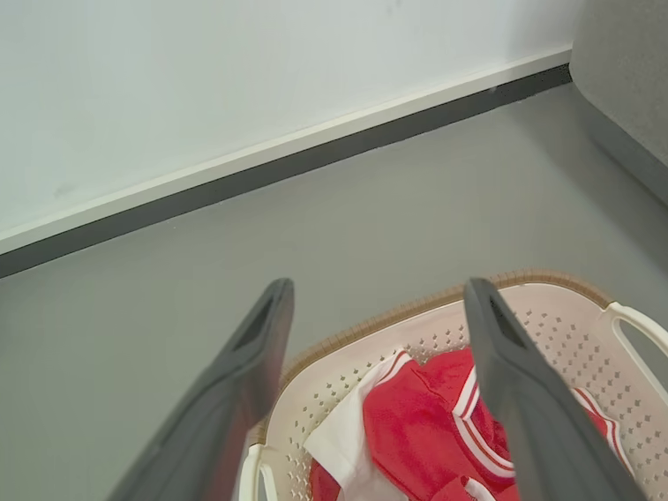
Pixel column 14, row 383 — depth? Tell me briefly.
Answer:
The depth is 20.9 in.
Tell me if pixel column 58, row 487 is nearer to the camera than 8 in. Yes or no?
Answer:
no
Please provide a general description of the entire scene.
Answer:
Two grey gripper fingers extend over a pale, perforated basket with light handles, which contains red and white fabric items with striped trim. The basket rests on a plain grey surface. A pale wall with a white and dark strip along its base lies behind it, and part of a grey object is visible at the upper right.
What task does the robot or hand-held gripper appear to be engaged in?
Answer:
It appears to be handling laundry.
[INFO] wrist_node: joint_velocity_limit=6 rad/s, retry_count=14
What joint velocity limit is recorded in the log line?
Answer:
The recorded joint velocity limit is 6 rad/s.
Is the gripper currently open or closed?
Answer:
The gripper is open.
